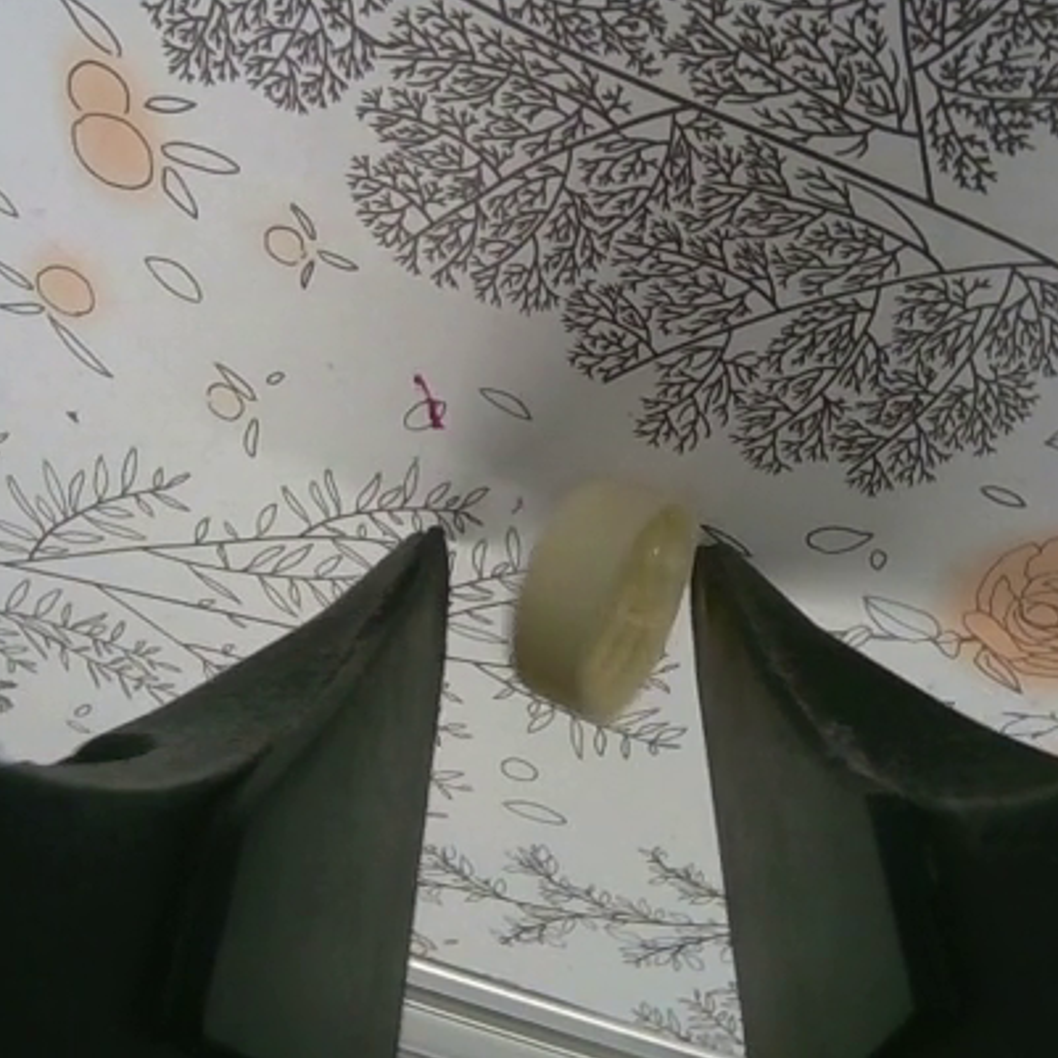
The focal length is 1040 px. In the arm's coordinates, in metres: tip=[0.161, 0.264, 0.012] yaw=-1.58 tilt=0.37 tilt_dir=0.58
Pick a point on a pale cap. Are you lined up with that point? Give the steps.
Pale cap: pixel (610, 597)
Where the gripper would land: (568, 559)
Gap right in the picture ≈ 0.008 m
Gap up in the picture ≈ 0.004 m
Picture right, in the arm's axes = (cos(yaw), sin(yaw)) = (cos(-1.58), sin(-1.58)) = (-0.009, -1.000)
Picture up, in the arm's axes = (-sin(yaw), cos(yaw)) = (1.000, -0.009)
Move = gap right × picture right + gap up × picture up = 0.008 × (-0.009, -1.000) + 0.004 × (1.000, -0.009) = (0.004, -0.008) m
New position = tip + move = (0.161, 0.264) + (0.004, -0.008) = (0.165, 0.256) m
Length of the move = √(0.004² + (-0.008)²) = 0.009 m
Lined up (within 0.02 m)? 0.009 < 0.02, so yes
